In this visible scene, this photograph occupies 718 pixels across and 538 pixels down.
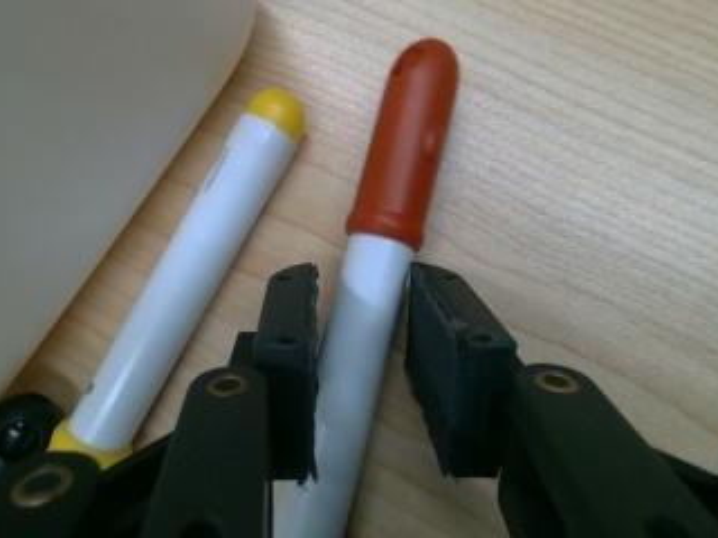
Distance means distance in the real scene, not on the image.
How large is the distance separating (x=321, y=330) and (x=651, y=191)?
0.08 metres

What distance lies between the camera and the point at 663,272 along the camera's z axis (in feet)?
0.36

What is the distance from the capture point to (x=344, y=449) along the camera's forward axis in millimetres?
84

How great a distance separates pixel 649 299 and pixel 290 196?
3.29 inches

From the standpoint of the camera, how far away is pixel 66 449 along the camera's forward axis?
3.92 inches

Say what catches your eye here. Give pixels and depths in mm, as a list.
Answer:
- red-capped marker (384,240): 98 mm
- pale wood-grain bench (631,169): 114 mm

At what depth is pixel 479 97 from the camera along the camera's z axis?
0.12 metres

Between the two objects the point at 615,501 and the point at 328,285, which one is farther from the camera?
the point at 328,285

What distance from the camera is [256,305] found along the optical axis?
11.5cm

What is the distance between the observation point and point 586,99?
0.386 ft

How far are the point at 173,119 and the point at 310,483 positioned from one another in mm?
79

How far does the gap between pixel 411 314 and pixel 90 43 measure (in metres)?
0.07

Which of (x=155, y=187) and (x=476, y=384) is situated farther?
(x=155, y=187)

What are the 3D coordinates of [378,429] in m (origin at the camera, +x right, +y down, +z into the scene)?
(0.004, 0.036, 0.109)

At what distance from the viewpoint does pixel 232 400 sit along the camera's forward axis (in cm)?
6.5

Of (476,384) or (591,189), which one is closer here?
(476,384)

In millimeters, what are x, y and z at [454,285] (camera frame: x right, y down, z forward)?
(16, 3, 85)

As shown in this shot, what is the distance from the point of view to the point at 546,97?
0.388 ft
